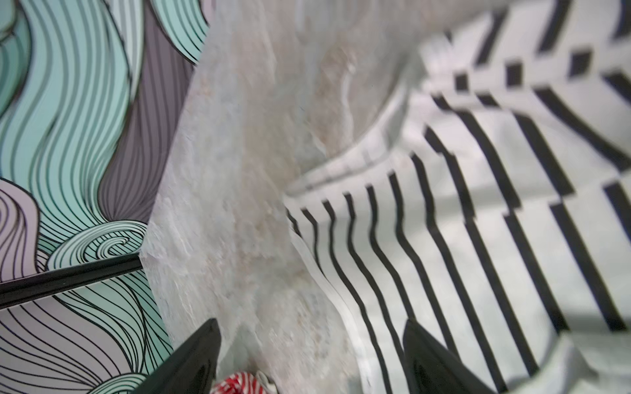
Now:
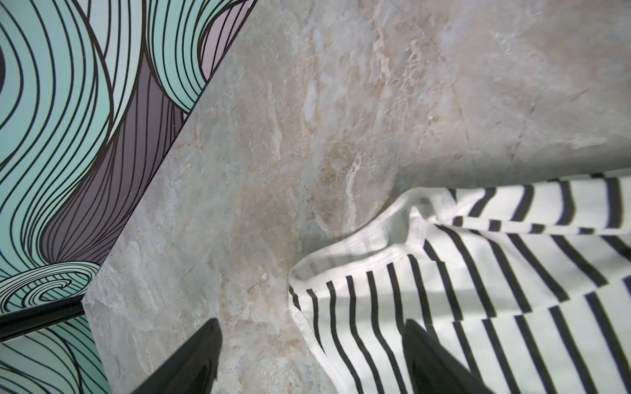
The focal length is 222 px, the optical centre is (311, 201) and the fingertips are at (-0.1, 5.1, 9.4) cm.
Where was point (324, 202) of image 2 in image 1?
[320, 119]
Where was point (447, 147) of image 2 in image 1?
[460, 8]
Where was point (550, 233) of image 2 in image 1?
[602, 70]
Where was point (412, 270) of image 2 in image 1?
[418, 175]
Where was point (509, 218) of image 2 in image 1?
[532, 50]
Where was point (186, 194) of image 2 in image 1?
[200, 143]
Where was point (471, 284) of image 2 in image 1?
[491, 178]
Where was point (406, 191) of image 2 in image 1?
[403, 75]
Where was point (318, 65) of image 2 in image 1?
out of view
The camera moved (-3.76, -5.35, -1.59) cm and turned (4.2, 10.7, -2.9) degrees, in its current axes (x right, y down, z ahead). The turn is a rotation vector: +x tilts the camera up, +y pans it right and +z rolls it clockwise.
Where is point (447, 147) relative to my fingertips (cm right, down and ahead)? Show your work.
Same point in image 1: (460, 8)
Lens distortion: small
With the camera's turn undone = (460, 8) rotated by (-4.2, -10.7, 2.9) degrees = (408, 57)
Parallax in y = 57 - 147 = -90 px
Pixels from centre = 57 - 201 = -144 px
Depth = (focal length × move down - pixels from centre × move ahead) / parallax = (222 × (-5.35) - (-144) × (-1.59)) / (-90) = (-1187.7 - 228.96) / (-90) = -1416.66 / (-90) = 15.7 cm
Right of the camera ≈ 9.7 cm
Down from the camera ≈ -3.6 cm
Offset = (right, down, depth) - fingertips = (9.7, -3.6, 15.7) - (-0.1, 5.1, 9.4) = (9.8, -8.7, 6.3) cm
Is that point where the fingertips would close? no
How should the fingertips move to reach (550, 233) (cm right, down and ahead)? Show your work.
Same point in image 1: (602, 70)
Lens distortion: small
With the camera's turn undone = (602, 70) rotated by (-4.2, -10.7, 2.9) degrees = (508, 123)
Parallax in y = 123 - 233 = -110 px
Pixels from centre = 123 - 201 = -78 px
Depth = (focal length × move down - pixels from centre × move ahead) / parallax = (222 × (-5.35) - (-78) × (-1.59)) / (-110) = (-1187.7 - 124.02) / (-110) = -1311.72 / (-110) = 11.9 cm
Right of the camera = (x - centre x) × depth / focal length = (550 - 311) × 11.9 / 222 = 12.8 cm
Down from the camera = (y - centre y) × depth / focal length = (233 - 201) × 11.9 / 222 = 1.7 cm
Offset = (right, down, depth) - fingertips = (12.8, 1.7, 11.9) - (-0.1, 5.1, 9.4) = (12.9, -3.4, 2.5) cm
Is that point where the fingertips would close? no
